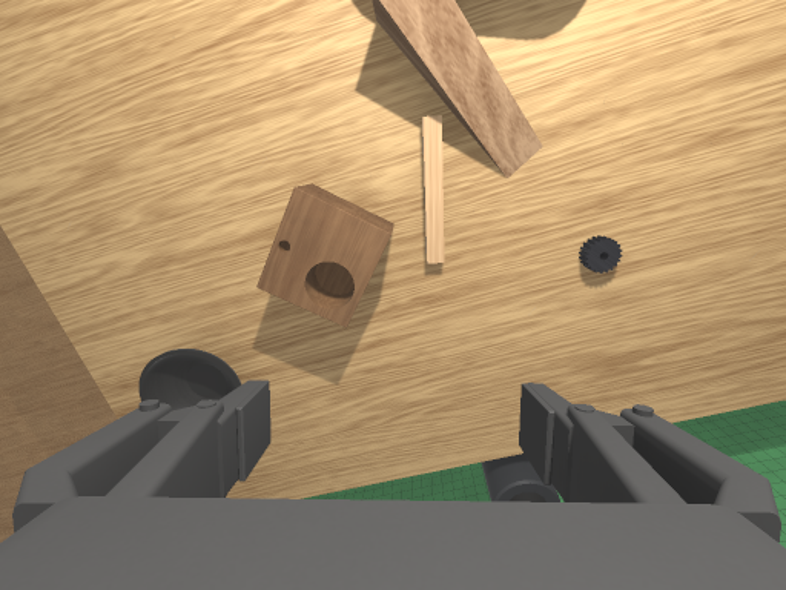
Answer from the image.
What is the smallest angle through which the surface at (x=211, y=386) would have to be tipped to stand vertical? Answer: 90°.
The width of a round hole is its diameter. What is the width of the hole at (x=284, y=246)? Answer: 1.1 cm.
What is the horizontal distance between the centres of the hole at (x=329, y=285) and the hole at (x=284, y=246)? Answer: 5.6 cm.
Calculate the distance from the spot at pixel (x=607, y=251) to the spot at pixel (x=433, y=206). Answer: 18.9 cm.
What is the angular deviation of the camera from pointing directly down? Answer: 19°.
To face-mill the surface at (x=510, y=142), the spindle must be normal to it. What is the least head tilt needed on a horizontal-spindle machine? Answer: 69°.
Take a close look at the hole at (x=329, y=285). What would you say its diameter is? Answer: 4.9 cm.
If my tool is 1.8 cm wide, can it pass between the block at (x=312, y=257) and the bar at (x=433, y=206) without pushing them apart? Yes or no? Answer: Yes.
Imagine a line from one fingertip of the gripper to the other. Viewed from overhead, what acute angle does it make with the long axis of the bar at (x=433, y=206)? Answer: 86°.
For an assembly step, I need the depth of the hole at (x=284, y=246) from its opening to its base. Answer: 0.8 cm.
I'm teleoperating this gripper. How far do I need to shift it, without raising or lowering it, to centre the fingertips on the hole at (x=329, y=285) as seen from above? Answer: 7.8 cm.
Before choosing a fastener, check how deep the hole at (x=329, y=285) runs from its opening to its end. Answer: 4.6 cm.
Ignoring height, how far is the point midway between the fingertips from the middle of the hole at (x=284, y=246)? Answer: 11.2 cm.
